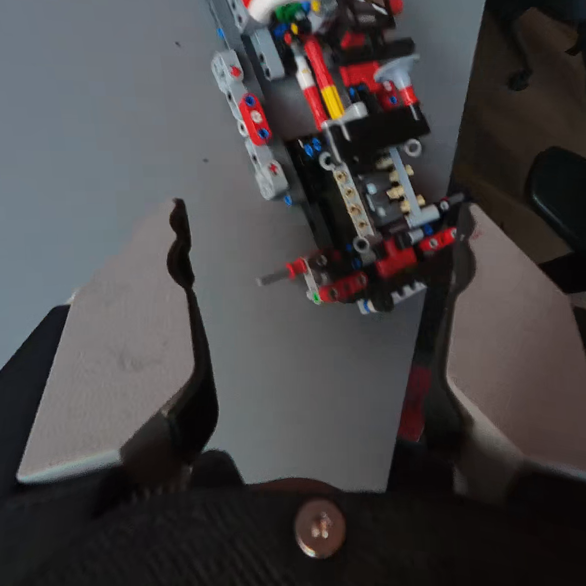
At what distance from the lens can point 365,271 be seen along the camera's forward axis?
19.5 centimetres

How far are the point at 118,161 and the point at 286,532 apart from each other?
17.0 centimetres

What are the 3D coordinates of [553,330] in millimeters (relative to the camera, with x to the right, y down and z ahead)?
(51, 7, 80)

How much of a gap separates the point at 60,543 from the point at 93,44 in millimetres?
192

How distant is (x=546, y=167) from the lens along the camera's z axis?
344 millimetres

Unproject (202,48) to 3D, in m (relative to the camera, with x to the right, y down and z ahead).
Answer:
(-0.044, -0.121, 0.194)

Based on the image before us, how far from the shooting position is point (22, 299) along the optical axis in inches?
6.62

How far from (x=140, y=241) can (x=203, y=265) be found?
0.08 m

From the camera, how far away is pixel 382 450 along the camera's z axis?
8.92 inches

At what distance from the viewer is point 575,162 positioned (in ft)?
1.16

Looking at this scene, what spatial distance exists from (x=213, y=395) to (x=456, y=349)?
46mm

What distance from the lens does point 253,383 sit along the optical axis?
202 mm

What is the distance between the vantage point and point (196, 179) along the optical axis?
193mm

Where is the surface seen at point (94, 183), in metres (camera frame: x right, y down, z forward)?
(-0.082, -0.047, 0.177)

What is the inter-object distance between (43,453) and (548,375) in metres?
0.08

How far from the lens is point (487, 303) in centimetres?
8.6

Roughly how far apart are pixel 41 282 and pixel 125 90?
0.292 feet

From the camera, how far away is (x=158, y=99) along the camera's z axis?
7.34 inches
